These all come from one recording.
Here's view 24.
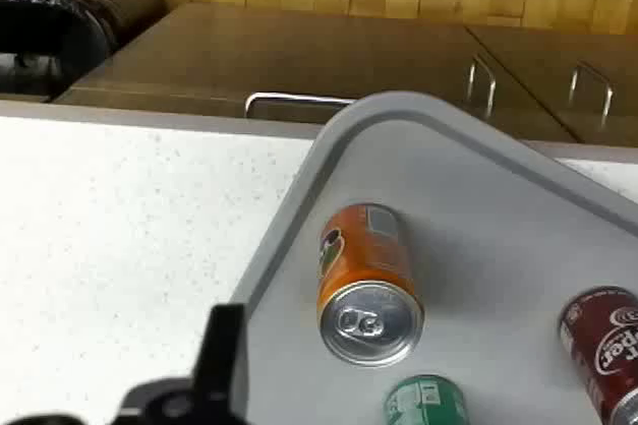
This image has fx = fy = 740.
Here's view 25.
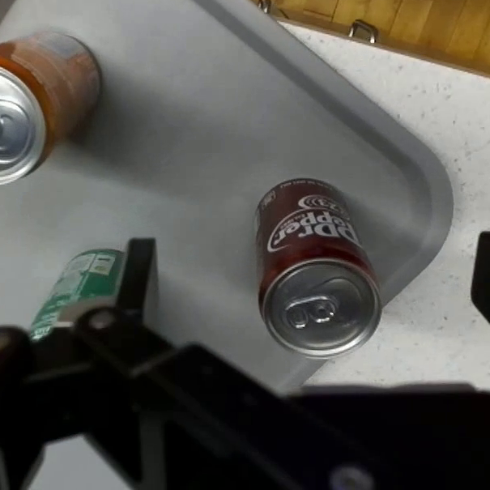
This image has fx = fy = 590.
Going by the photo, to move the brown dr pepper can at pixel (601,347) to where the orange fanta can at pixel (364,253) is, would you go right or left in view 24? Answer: left
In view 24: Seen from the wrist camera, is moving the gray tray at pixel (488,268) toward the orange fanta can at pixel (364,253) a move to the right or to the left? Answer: left
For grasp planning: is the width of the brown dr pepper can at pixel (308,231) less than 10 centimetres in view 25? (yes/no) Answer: yes
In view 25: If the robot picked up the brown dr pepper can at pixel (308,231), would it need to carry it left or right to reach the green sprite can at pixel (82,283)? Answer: left
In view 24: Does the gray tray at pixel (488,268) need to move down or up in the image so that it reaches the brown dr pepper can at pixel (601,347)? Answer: down
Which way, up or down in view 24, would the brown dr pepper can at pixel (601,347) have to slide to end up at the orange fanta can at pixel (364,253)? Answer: up
